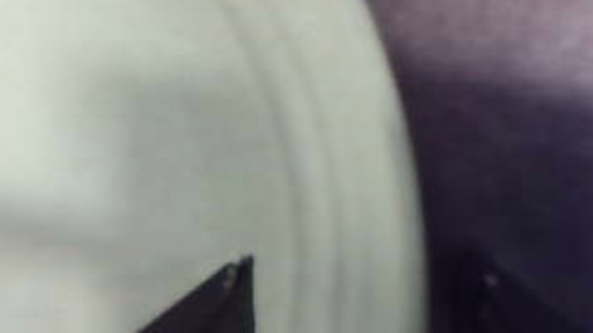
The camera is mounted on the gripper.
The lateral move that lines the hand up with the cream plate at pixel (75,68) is 49 millimeters to the left.
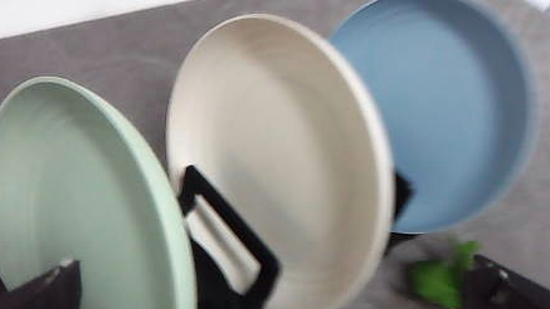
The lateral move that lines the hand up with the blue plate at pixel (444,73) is 138 millimeters to the right.
